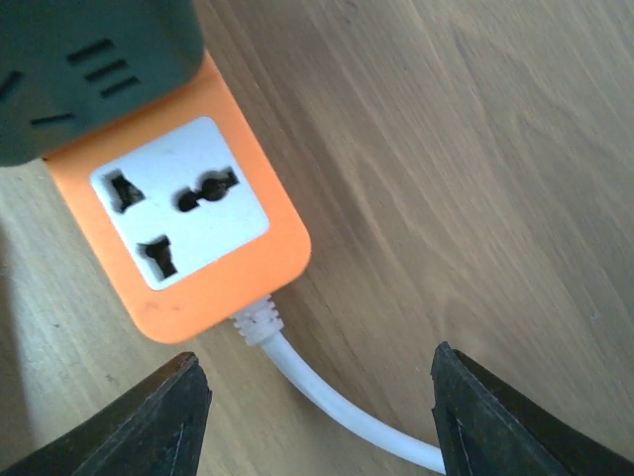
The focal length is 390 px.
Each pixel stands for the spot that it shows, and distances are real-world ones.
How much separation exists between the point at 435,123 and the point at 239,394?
11.5 centimetres

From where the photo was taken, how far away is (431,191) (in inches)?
5.42

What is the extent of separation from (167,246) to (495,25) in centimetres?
14.1

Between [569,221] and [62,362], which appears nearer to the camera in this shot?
[62,362]

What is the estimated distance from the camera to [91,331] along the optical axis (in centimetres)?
12.2

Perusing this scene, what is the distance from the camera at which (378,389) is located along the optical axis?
0.132 metres

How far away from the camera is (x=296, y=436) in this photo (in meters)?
0.128

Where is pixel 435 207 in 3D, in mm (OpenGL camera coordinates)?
(41, 11, -138)

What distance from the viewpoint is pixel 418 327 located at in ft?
0.442

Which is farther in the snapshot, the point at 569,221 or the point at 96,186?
the point at 569,221

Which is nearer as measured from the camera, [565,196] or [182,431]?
[182,431]

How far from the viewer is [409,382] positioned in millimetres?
133

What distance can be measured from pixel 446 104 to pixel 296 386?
11.0 cm

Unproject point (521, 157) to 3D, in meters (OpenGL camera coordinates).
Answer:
(0.075, 0.030, -0.143)

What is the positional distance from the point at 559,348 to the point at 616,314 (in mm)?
27

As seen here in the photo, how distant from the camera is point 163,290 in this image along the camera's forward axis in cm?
9.2

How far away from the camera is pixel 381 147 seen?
13.6 centimetres
